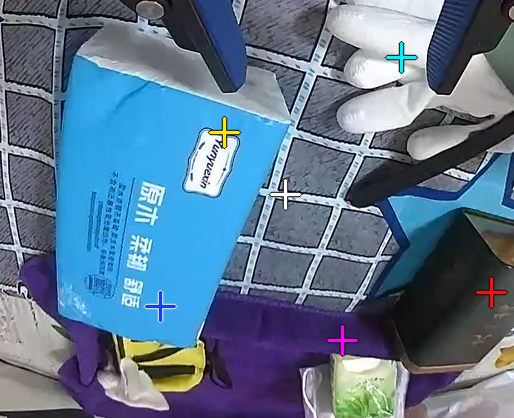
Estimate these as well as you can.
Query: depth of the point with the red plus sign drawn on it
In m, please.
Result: 0.205 metres
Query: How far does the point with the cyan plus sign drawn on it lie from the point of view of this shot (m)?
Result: 0.151 metres
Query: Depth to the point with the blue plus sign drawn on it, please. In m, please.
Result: 0.192 metres
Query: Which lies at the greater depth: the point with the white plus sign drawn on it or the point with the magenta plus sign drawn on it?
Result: the point with the magenta plus sign drawn on it
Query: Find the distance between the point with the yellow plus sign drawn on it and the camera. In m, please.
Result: 0.137 metres
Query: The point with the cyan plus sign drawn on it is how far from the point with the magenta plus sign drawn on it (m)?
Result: 0.204 metres
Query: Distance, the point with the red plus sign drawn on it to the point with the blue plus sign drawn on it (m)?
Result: 0.197 metres
